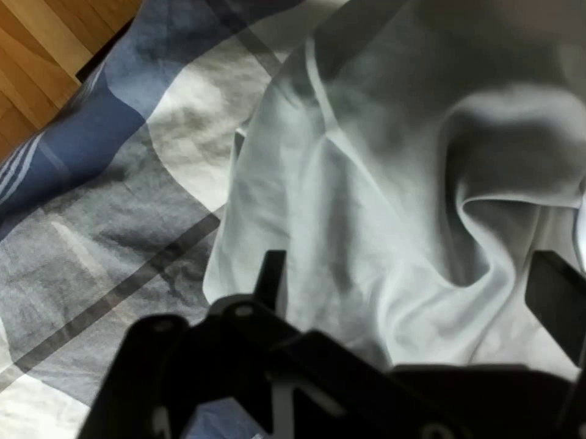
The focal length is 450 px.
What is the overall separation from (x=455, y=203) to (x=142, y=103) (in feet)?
0.609

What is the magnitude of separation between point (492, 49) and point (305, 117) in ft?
0.265

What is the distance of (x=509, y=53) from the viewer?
0.177 metres

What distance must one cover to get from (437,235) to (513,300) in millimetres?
66

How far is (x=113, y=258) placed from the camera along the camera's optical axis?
0.911 ft

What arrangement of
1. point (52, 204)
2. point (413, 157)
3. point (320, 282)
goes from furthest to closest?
point (52, 204) → point (320, 282) → point (413, 157)

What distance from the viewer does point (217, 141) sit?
0.832ft

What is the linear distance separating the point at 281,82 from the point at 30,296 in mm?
216

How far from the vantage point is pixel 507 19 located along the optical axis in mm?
183

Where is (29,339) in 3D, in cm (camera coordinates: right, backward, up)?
(-16.8, -29.7, -7.7)

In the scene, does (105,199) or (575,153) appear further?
(105,199)

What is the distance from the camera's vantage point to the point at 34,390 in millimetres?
305

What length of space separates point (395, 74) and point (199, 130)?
4.84 inches

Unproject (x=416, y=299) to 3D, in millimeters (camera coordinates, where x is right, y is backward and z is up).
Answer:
(60, -214, -39)

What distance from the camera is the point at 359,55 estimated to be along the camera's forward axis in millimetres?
181

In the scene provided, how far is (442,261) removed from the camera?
7.40 inches

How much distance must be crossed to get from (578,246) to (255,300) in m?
0.167

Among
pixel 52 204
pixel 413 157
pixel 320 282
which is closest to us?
pixel 413 157

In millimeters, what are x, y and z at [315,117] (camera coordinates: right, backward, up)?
(9, -183, 42)

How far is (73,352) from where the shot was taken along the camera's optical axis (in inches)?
11.64

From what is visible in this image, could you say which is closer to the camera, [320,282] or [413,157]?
[413,157]

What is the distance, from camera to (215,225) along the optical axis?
26.6 centimetres

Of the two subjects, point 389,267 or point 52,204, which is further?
point 52,204
